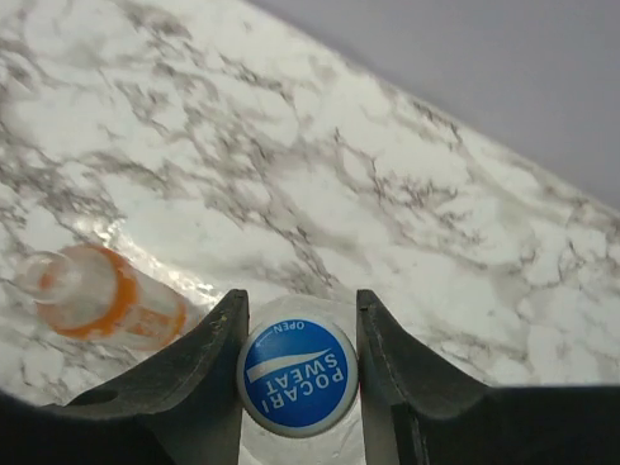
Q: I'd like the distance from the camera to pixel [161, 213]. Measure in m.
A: 0.526 meters
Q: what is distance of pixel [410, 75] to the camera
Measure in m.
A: 0.545 meters
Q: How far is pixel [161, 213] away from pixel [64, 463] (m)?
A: 0.497 meters
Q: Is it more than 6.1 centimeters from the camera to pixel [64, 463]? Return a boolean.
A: false
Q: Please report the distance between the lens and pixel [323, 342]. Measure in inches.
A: 4.7 inches
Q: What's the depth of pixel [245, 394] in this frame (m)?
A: 0.119 meters
